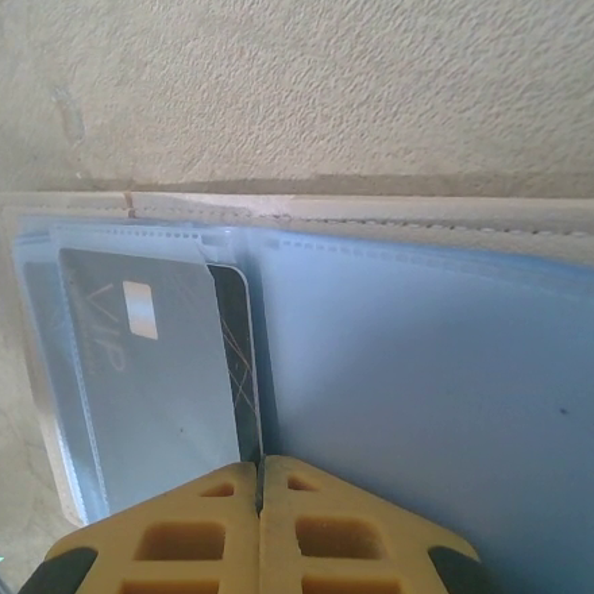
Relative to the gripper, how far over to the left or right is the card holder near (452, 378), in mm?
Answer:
24 millimeters to the right.
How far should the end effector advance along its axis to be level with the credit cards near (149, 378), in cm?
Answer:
2.2 centimeters.
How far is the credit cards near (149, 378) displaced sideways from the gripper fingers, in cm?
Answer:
2.4 centimeters to the left.
